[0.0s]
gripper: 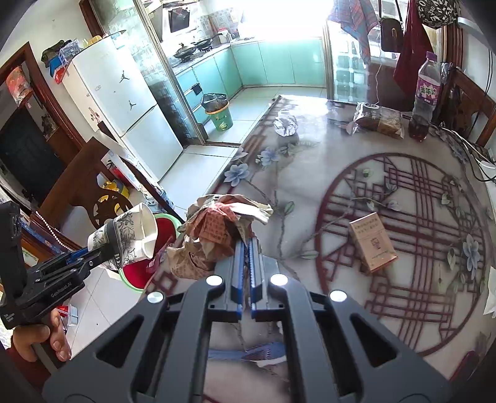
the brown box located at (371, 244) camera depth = 23.5 cm
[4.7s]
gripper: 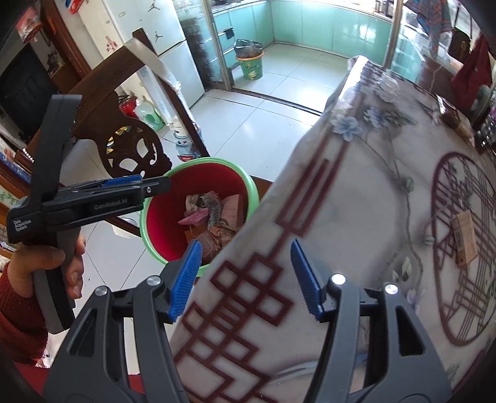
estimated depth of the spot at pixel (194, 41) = 122.9 cm
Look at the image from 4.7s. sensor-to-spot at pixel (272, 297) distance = 19.5 cm
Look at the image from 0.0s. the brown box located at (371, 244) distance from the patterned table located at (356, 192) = 11.6 cm
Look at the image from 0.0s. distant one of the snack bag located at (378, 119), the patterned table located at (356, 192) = the snack bag
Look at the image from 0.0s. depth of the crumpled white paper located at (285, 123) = 43.5 cm
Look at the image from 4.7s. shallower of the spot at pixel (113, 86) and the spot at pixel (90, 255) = the spot at pixel (113, 86)
